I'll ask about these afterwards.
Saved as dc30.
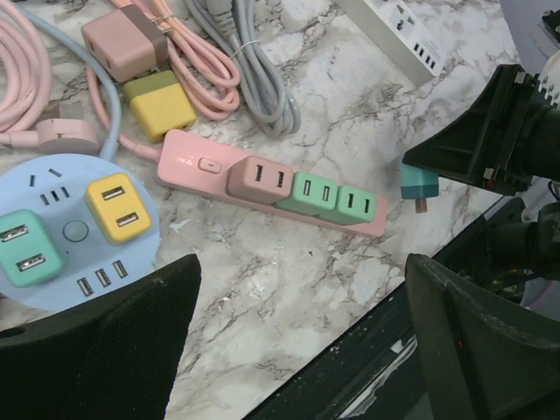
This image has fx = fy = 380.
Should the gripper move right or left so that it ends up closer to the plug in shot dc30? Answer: left
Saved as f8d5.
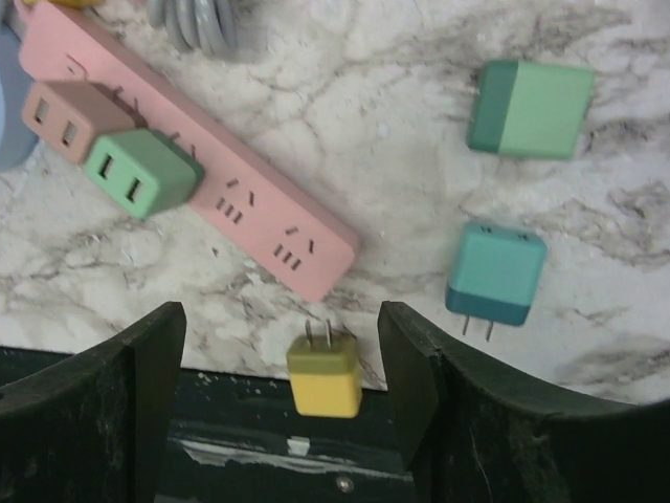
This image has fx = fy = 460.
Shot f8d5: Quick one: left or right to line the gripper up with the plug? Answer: right
